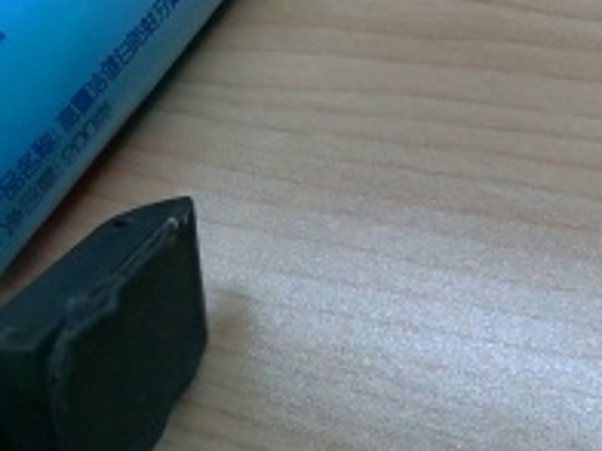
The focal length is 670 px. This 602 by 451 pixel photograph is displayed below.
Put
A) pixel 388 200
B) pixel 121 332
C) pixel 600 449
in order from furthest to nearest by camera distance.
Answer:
1. pixel 388 200
2. pixel 600 449
3. pixel 121 332

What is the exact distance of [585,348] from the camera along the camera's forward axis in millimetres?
99

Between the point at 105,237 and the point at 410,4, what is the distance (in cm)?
8.1

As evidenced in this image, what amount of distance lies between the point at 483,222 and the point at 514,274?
11mm

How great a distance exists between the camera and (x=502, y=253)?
108mm

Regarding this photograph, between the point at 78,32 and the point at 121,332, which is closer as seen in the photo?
the point at 121,332

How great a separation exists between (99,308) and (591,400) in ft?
0.232

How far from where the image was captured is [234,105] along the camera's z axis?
0.422 feet

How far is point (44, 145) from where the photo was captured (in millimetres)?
103

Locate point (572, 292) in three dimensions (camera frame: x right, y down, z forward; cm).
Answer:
(4.4, 1.1, 10.3)

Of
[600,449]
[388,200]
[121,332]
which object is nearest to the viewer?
[121,332]

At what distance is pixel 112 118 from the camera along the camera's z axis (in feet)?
0.376

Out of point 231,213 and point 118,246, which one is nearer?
point 118,246

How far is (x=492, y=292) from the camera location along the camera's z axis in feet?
0.345

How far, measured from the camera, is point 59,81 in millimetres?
103

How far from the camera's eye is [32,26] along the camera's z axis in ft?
0.330

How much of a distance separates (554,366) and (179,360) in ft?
0.180

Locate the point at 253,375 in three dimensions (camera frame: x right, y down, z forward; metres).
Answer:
(-0.007, 0.023, 0.107)

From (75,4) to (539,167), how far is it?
7.8 cm

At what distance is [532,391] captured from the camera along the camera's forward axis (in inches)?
3.86

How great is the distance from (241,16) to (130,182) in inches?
1.60

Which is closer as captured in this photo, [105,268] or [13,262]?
[105,268]

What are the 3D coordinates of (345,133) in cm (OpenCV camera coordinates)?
(0.8, -1.7, 12.2)
